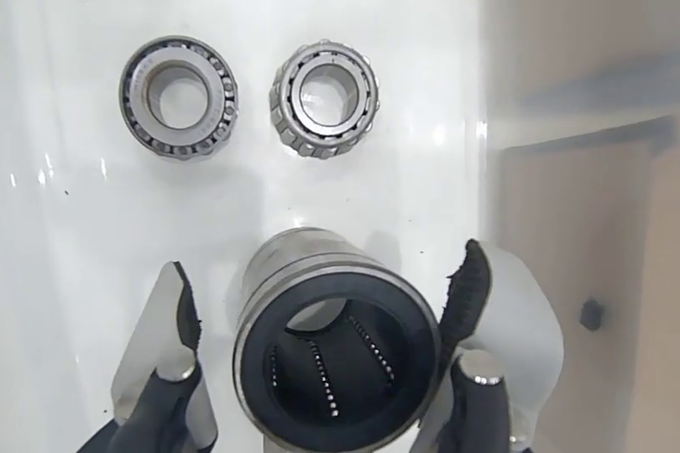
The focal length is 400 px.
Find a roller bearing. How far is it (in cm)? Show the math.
Location: (164, 54)
Opposite edges: (178, 36), (178, 158)
Apparent span = 158 − 36 = 122 px
Real span ≈ 3.9 cm
Depth = focal length × real span ÷ apparent span = 400 × 3.9 ÷ 122 = 12.8 cm
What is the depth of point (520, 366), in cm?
8.8
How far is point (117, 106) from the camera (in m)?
0.142
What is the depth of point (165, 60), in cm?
12.6
